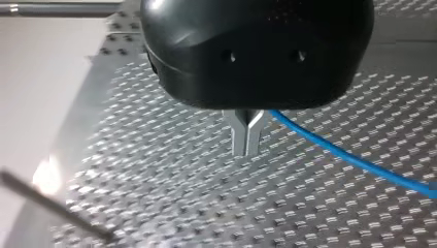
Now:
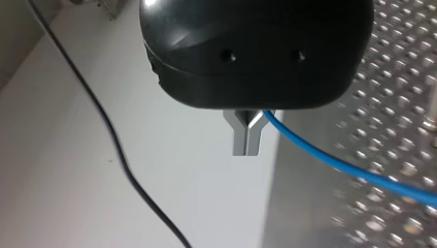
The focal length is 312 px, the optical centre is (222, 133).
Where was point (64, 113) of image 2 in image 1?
out of view
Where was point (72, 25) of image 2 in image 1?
out of view
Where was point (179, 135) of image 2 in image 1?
out of view
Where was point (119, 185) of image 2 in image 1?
out of view
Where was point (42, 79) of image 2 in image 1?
out of view
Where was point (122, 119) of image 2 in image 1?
out of view
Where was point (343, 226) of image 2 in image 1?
out of view
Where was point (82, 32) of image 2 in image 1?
out of view
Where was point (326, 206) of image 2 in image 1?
out of view
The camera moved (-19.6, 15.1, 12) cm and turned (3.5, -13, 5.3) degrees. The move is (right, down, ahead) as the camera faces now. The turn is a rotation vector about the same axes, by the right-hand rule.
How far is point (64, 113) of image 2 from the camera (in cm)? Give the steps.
Match in image 1: out of view, so can't triangulate
Depth ≈ 42.1 cm
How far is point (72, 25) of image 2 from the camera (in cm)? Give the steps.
Match in image 1: out of view, so can't triangulate
Depth ≈ 55.4 cm
